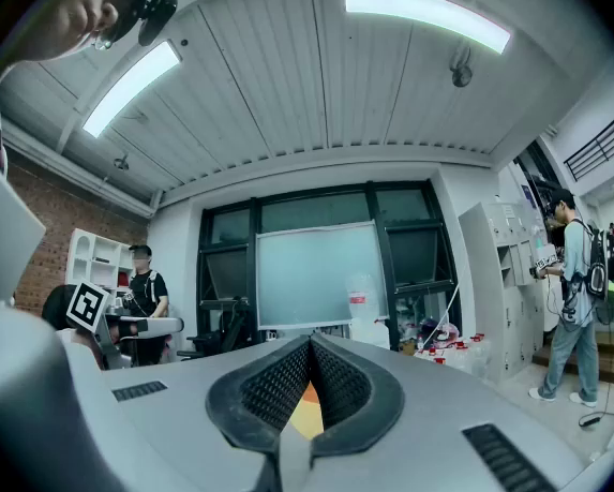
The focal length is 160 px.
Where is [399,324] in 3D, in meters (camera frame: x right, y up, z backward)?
(1.283, -1.089, -1.922)

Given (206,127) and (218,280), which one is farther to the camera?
(218,280)

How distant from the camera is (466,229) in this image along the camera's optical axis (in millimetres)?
1336

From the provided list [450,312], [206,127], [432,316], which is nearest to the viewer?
[206,127]

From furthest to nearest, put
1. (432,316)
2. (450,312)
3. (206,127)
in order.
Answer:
(432,316) > (450,312) > (206,127)

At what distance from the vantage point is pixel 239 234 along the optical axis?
2.34 metres

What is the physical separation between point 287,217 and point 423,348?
7.574 ft

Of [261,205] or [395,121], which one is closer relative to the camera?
[395,121]

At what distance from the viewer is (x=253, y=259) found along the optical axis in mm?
2007

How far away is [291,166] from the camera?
1.90 m

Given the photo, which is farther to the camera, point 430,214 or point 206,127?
point 430,214

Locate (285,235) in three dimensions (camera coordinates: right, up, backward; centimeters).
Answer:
(-27.9, 14.0, -209.9)

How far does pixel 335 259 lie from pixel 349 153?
1.32 m

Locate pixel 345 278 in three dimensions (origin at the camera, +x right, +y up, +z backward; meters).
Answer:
(0.457, -0.382, -1.867)

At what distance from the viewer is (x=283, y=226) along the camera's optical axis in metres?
2.24

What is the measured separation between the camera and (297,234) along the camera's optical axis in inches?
81.81

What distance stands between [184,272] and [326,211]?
208.7cm

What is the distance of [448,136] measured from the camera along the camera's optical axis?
1.44 meters

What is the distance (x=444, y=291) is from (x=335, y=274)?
1374 mm

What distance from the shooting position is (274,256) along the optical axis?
2046 millimetres

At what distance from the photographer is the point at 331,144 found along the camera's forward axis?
179.1 centimetres

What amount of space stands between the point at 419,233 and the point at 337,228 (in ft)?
3.59

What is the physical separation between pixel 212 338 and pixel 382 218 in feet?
8.37
